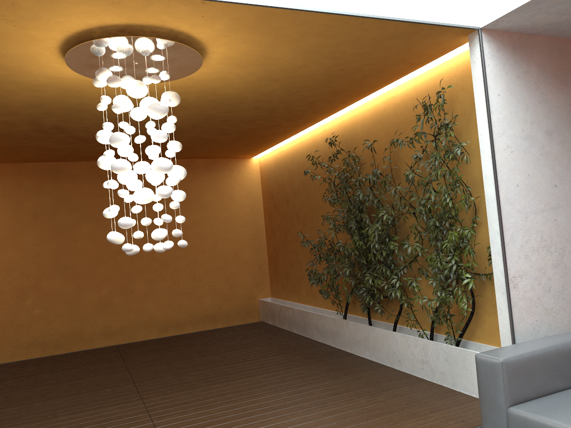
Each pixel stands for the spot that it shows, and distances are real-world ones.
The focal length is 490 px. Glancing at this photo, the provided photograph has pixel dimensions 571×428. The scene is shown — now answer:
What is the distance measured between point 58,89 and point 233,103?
177 centimetres

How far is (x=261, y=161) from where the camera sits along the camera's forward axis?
9.09 meters

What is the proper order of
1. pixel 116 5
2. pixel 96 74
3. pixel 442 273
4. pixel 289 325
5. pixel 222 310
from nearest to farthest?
pixel 116 5 < pixel 96 74 < pixel 442 273 < pixel 289 325 < pixel 222 310

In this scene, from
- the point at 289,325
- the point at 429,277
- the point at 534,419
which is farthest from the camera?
the point at 289,325

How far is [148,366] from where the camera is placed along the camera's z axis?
247 inches

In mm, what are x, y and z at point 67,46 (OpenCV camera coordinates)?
(-1552, -1194, 3524)

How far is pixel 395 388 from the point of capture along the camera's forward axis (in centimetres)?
460

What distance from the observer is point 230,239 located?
888 cm

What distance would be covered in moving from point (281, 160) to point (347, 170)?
2.12m

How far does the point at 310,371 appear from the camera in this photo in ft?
17.7

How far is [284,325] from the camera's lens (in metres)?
7.96

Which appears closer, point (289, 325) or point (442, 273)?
point (442, 273)

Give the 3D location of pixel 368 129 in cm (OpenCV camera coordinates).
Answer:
(98, -100, 583)

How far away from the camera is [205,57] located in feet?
13.0

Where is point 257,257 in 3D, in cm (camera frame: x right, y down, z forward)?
(-52, 80, 905)

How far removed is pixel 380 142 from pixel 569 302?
253 cm

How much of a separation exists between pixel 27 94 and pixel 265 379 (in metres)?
3.63

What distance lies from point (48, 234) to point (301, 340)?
4.25 metres

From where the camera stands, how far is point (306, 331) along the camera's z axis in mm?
7204

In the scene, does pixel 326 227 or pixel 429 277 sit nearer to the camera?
pixel 429 277

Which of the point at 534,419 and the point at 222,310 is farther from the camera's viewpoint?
the point at 222,310

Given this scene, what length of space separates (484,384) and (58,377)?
518 centimetres

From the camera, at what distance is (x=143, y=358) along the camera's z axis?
6.77 meters
